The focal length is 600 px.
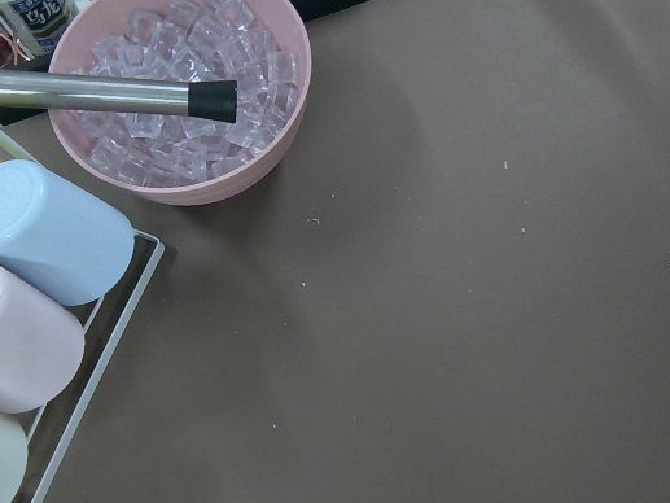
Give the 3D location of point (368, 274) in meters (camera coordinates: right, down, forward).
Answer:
(0.027, 0.018, 0.480)

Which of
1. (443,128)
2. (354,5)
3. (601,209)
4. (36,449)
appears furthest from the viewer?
(354,5)

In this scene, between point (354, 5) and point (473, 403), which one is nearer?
point (473, 403)

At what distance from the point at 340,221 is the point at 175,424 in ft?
0.669

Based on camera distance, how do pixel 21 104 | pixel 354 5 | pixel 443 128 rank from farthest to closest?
pixel 354 5 > pixel 443 128 > pixel 21 104

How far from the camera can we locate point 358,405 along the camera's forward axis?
447mm

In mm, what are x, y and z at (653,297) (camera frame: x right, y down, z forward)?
(241, 35, 460)

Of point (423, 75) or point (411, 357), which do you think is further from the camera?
point (423, 75)

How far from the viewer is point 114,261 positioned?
1.292 feet

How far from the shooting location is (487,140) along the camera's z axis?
51.2 centimetres

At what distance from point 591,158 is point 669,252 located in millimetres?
95

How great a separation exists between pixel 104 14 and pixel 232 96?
0.444ft

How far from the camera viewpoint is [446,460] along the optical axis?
43.1 cm

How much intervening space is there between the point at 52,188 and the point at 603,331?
392 millimetres

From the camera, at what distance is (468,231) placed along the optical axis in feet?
1.596

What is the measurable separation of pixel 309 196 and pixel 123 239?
16.4 centimetres

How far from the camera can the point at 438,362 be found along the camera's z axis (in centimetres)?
45.4

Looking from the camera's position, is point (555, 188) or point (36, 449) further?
point (555, 188)

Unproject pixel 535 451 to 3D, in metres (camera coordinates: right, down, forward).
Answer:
(0.142, 0.142, 0.429)

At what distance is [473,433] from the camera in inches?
17.15

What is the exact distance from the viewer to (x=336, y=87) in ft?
1.766

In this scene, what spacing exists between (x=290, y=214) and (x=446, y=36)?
0.717 ft

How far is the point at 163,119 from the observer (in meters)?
0.469
